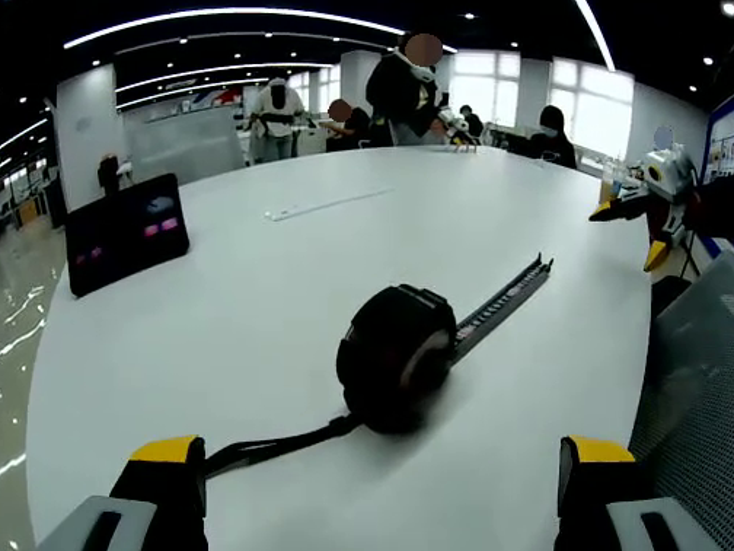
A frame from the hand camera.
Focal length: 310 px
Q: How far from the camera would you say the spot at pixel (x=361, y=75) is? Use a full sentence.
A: The z-distance from the camera to the spot at pixel (x=361, y=75) is 5695mm.
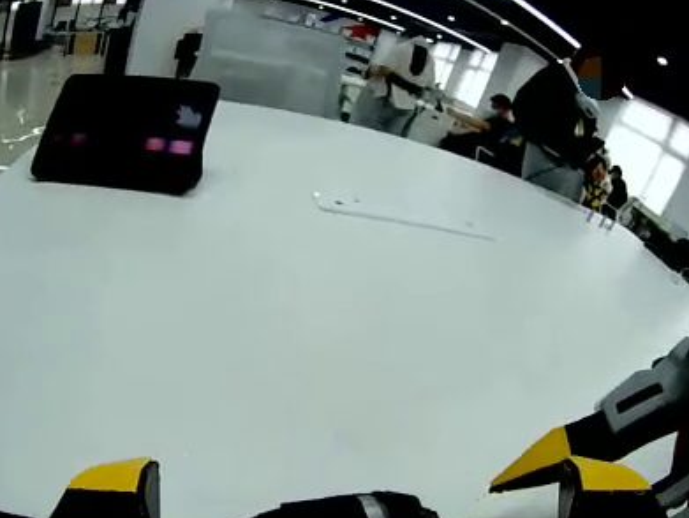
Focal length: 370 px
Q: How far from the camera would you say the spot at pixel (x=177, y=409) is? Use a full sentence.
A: The z-distance from the camera to the spot at pixel (x=177, y=409) is 189mm.
